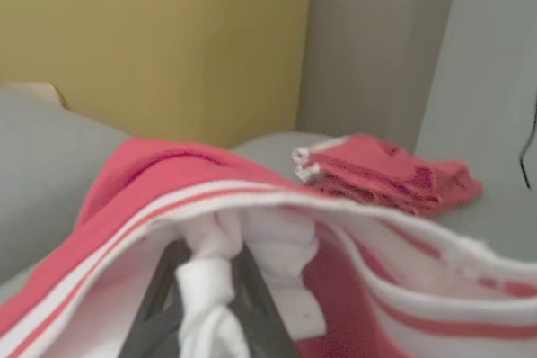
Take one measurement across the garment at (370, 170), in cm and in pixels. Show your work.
Real size ≈ 21.0 cm
Edge pixels: (293, 152), (478, 195)
Size in the image = √((478 - 293)² + (195 - 152)²) = 190 px
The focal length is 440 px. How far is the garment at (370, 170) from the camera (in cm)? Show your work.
Depth = focal length · real size / size in the image = 440 · 21.0 / 190 = 48.6 cm
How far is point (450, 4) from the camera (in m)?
0.865
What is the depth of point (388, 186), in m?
0.431
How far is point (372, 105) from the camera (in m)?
0.834
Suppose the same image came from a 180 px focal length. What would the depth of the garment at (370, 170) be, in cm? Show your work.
Depth = focal length · real size / size in the image = 180 · 21.0 / 190 = 19.9 cm
